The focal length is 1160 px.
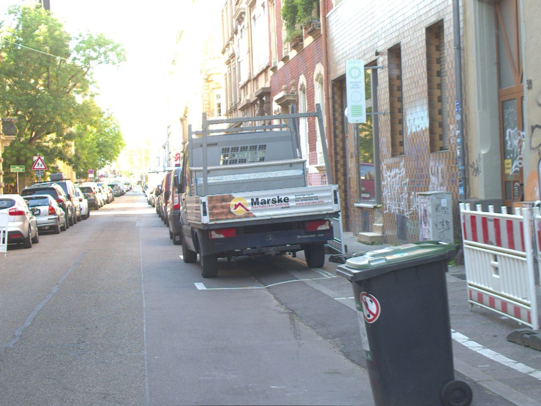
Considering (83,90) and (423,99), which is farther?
(83,90)

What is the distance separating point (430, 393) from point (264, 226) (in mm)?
12785

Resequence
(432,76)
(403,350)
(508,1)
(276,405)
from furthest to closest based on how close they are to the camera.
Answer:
(432,76) > (508,1) > (276,405) > (403,350)

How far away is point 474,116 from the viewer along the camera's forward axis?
1660 centimetres

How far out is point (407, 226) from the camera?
2146 centimetres

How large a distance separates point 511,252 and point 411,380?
330 cm

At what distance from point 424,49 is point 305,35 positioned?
1336cm

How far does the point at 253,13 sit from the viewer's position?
156ft

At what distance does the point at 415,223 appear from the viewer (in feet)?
68.3

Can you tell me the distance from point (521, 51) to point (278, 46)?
26.3m

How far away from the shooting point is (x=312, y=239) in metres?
17.6

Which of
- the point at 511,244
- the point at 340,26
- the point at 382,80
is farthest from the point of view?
the point at 340,26

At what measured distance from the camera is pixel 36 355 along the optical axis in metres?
10.2

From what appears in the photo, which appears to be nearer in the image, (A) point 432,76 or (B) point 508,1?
(B) point 508,1

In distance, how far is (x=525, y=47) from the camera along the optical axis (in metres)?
15.3

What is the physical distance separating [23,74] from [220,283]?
5751 cm

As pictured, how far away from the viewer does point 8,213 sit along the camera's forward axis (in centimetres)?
2627

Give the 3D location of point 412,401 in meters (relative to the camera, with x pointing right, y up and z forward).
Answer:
(0.88, -1.23, 7.22)

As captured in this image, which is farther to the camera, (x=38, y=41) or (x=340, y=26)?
(x=38, y=41)

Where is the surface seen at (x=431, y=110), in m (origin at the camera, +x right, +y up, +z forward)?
(2.65, 1.51, 19.07)

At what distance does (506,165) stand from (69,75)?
64286mm

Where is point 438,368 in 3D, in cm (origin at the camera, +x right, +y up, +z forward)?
(104, -102, 720)

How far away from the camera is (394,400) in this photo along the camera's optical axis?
7155 millimetres
